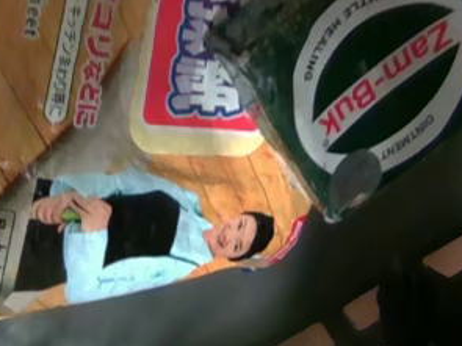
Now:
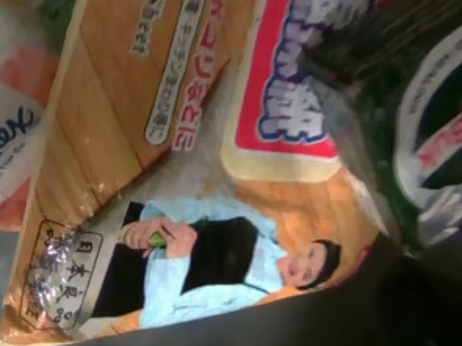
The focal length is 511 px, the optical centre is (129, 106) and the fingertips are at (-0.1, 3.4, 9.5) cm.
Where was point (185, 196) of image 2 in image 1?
[94, 172]
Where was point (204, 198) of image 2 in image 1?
[114, 172]
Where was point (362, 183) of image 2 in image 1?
[278, 154]
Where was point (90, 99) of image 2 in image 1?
out of view
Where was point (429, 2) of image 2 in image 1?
out of view
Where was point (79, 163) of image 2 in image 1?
out of view
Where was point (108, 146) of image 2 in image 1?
[11, 125]
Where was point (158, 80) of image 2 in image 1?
[52, 60]
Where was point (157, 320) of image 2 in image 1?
[84, 293]
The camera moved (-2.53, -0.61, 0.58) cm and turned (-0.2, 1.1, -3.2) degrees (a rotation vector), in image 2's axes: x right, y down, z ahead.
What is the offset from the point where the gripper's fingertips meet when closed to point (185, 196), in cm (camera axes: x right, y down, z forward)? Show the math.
Match in image 1: (94, 172)
Lens distortion: small
Corrected for the turn = (94, 172) rotated by (0.2, -1.1, 3.2) degrees = (81, 168)
Disparity in x = 81 - 185 = -104 px
Pixels from centre = 81 - 129 = -48 px
Depth = (focal length * move right - pixels from centre * move ahead) / disparity = (511 * (-2.53) - (-48) * 0.58) / (-104) = (-1292.83 - (-27.84)) / (-104) = -1264.99 / (-104) = 12.2 cm
Right of the camera = (x - centre x) * depth / focal length = (185 - 129) * 12.2 / 511 = 1.3 cm
Down from the camera = (y - centre y) * depth / focal length = (196 - 106) * 12.2 / 511 = 2.1 cm
Offset = (right, down, depth) - fingertips = (1.3, 2.1, 12.2) - (-0.1, 3.4, 9.5) = (1.4, -1.3, 2.7) cm
Would the fingertips close on that exact spot? no
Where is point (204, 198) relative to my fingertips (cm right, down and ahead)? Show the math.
Match in image 1: (114, 172)
Lens distortion: small
Corrected for the turn = (114, 172) rotated by (0.2, -1.1, 3.2) degrees = (101, 169)
Disparity in x = 101 - 204 = -103 px
Pixels from centre = 101 - 129 = -28 px
Depth = (focal length * move right - pixels from centre * move ahead) / disparity = (511 * (-2.53) - (-28) * 0.58) / (-103) = (-1292.83 - (-16.24)) / (-103) = -1276.59 / (-103) = 12.4 cm
Right of the camera = (x - centre x) * depth / focal length = (204 - 129) * 12.4 / 511 = 1.8 cm
Down from the camera = (y - centre y) * depth / focal length = (198 - 106) * 12.4 / 511 = 2.2 cm
Offset = (right, down, depth) - fingertips = (1.8, 2.2, 12.4) - (-0.1, 3.4, 9.5) = (1.9, -1.2, 2.9) cm
Would the fingertips close on that exact spot? no
